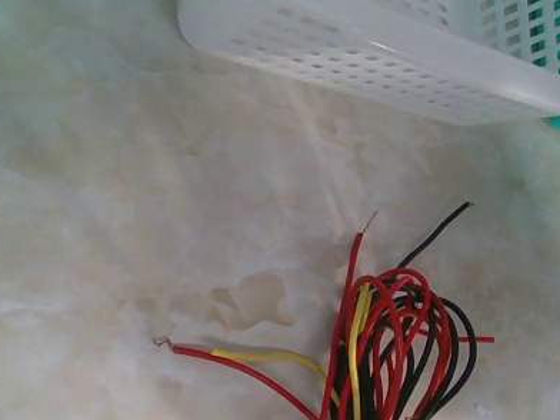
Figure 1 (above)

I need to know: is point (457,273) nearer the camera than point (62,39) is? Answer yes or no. no
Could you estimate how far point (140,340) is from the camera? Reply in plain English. Seen from the camera, point (140,340) lies at a depth of 0.235 m.
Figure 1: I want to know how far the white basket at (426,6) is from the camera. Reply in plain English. Looking through the camera, the white basket at (426,6) is about 0.369 m away.
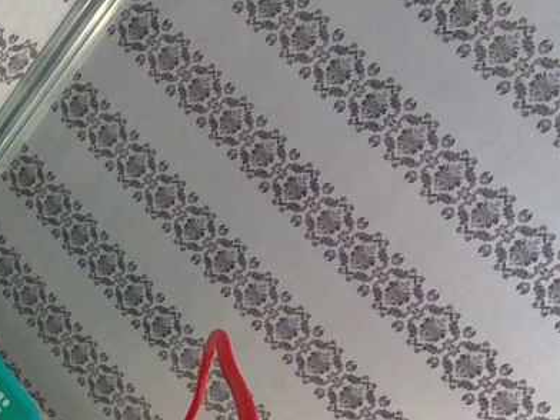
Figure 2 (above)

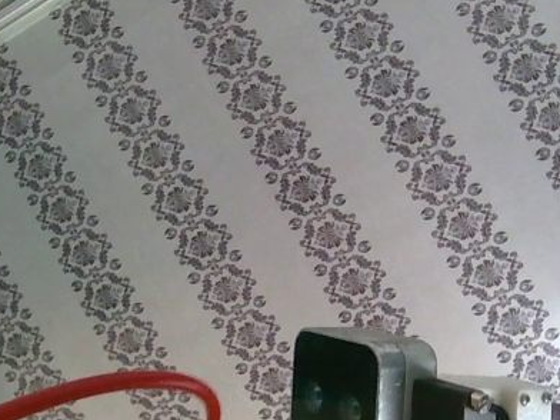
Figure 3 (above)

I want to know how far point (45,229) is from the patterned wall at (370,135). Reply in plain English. The distance separating point (45,229) and the patterned wall at (370,135) is roughly 0.402 m.
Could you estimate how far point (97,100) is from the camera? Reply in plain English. Seen from the camera, point (97,100) lies at a depth of 0.673 m.
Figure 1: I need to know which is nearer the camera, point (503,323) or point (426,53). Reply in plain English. Comparing point (503,323) and point (426,53), the smaller distance from the camera belongs to point (426,53).
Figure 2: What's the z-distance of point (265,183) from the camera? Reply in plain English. Point (265,183) is at a depth of 0.720 m.
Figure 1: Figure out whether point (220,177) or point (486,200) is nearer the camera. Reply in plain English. Checking point (486,200) against point (220,177), the one with less depth is point (220,177).
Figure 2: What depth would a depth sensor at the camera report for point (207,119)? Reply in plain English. Measured from the camera, point (207,119) is 0.735 m away.
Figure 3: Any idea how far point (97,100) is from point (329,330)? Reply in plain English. A string stretched from point (97,100) to point (329,330) would measure 0.577 m.
